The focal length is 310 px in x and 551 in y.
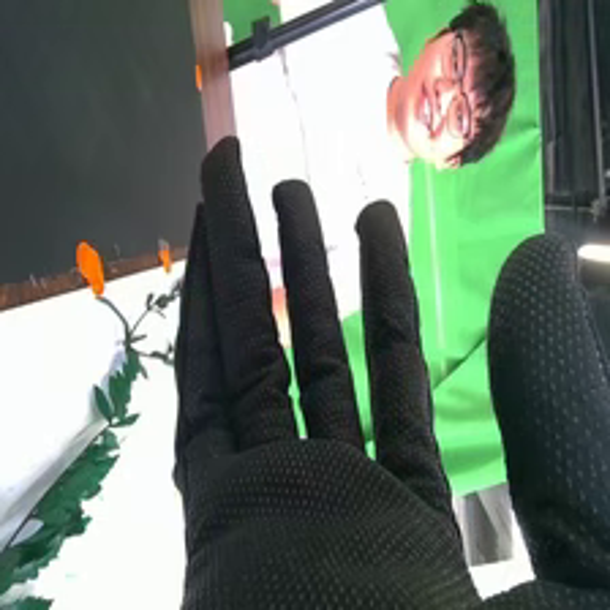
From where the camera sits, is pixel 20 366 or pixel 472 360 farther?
pixel 472 360

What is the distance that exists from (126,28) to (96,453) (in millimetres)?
188

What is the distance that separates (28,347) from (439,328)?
1389mm

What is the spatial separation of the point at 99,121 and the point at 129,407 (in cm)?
11.5

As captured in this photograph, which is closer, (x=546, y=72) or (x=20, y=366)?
(x=20, y=366)

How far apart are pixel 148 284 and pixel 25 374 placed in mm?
104

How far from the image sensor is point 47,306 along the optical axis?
16.7cm

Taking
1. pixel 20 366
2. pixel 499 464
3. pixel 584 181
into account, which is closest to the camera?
pixel 20 366

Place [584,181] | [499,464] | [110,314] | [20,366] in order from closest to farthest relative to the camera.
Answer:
1. [20,366]
2. [110,314]
3. [499,464]
4. [584,181]

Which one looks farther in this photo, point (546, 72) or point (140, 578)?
point (546, 72)

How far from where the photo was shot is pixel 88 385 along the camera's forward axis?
189mm

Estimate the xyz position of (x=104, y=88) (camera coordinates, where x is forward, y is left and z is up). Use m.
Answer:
(0.220, 0.147, 0.087)

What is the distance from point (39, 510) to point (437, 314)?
54.07 inches

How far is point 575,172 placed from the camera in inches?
75.39

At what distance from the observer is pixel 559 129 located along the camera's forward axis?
197.4 centimetres

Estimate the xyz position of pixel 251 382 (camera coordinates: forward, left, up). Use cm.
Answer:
(8.5, 1.5, -1.2)

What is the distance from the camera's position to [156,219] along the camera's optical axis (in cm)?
27.1

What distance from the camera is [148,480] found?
0.772ft

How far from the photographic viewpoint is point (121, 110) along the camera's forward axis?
236mm

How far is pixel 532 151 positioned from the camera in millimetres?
1242

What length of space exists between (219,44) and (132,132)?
0.834 ft

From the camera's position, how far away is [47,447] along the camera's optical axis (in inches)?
6.34

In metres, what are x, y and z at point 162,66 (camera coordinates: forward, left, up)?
(0.295, 0.141, 0.128)
